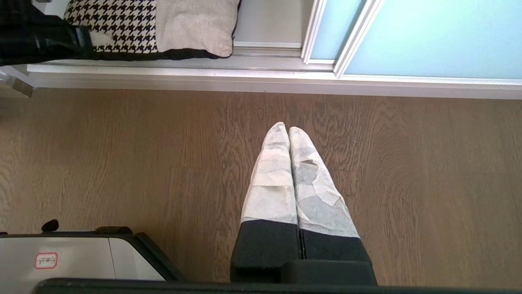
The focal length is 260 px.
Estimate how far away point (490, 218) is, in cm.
72.9
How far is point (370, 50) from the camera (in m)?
0.606
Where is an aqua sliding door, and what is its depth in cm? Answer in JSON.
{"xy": [428, 36], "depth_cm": 55.7}
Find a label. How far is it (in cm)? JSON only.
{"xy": [46, 259], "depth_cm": 42.0}
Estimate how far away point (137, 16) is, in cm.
61.6
